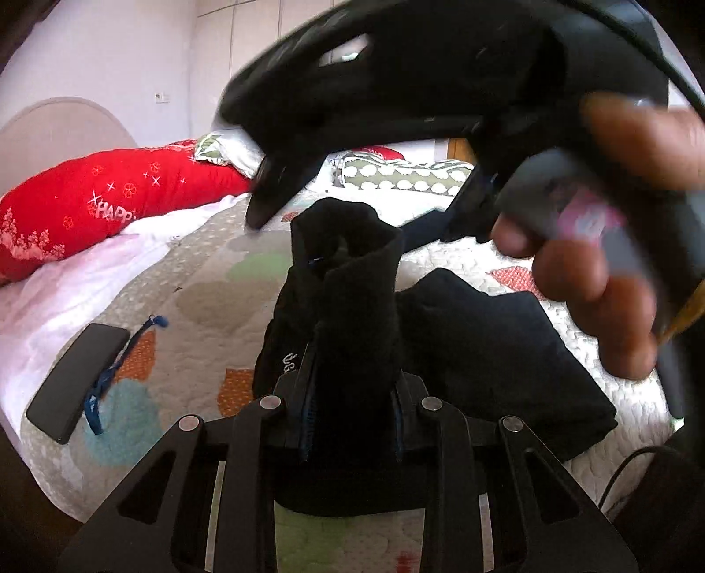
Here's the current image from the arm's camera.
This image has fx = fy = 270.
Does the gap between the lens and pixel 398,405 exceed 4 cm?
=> yes
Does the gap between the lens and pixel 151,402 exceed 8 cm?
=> yes
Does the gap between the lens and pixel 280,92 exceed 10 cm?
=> no
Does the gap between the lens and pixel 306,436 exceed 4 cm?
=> yes
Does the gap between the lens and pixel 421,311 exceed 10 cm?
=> yes
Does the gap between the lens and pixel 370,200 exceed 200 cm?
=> no
